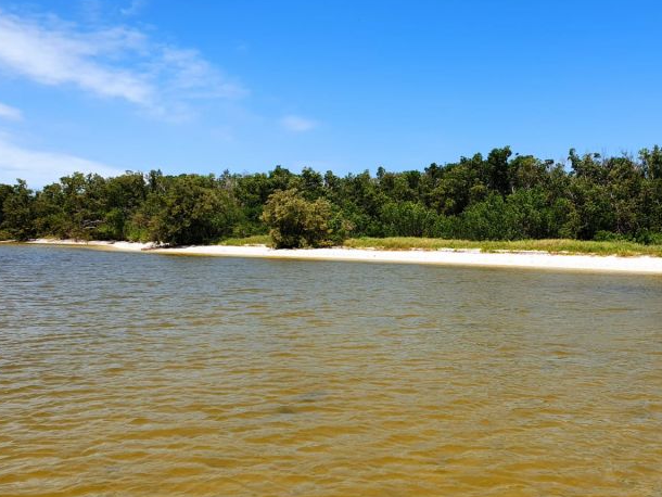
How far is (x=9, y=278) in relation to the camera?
106 feet

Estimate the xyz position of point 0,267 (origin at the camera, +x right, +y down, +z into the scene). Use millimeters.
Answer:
(-25369, 1481, 42141)

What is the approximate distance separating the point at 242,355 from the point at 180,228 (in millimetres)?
70937

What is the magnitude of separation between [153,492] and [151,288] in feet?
75.3

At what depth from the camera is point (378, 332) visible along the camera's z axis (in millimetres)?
14463

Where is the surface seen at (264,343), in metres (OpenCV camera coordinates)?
(-1.65, 2.41, 13.16)

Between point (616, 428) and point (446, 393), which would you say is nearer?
point (616, 428)

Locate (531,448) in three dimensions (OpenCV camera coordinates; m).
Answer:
(2.60, 2.59, 6.41)

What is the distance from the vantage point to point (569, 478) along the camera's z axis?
561 cm

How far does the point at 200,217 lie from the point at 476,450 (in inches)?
2989

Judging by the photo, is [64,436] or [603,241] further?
[603,241]

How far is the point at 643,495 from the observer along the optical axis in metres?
5.19

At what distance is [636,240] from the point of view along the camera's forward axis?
57.6 metres

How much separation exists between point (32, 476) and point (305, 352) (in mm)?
6603

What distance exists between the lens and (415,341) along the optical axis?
528 inches

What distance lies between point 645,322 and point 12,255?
6550 cm

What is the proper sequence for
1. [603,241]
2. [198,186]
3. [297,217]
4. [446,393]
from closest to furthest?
[446,393] < [603,241] < [297,217] < [198,186]

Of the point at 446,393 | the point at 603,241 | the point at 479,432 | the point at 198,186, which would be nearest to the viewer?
the point at 479,432

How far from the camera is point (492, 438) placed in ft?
22.1

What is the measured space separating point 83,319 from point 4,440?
10.3 meters

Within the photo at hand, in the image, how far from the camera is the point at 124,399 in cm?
874

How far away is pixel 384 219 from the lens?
79479 mm

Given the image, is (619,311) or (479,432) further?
(619,311)
